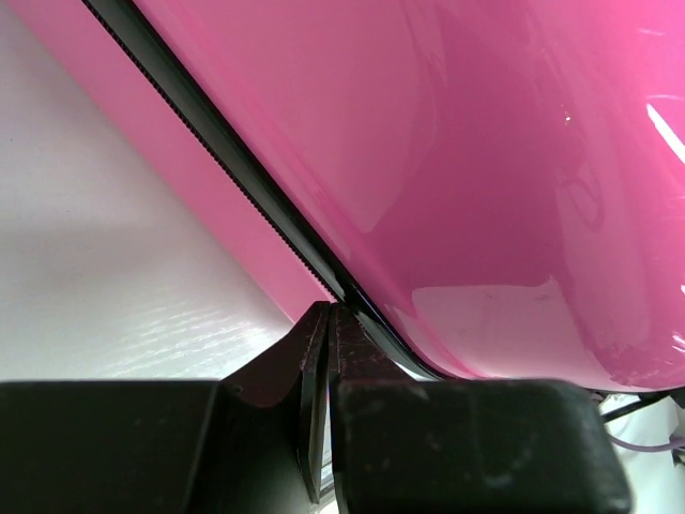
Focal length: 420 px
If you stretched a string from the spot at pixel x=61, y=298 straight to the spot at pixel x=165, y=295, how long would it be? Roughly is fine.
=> ~4 cm
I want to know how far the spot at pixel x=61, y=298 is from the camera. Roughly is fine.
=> ~19 cm
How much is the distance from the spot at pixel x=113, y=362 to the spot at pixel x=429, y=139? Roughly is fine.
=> ~18 cm
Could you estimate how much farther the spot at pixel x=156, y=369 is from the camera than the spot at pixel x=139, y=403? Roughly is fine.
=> ~17 cm
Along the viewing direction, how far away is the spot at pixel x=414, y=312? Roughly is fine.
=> ~12 cm
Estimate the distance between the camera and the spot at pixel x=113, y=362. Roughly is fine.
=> ~20 cm
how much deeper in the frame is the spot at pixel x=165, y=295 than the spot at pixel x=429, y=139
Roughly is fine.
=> ~12 cm
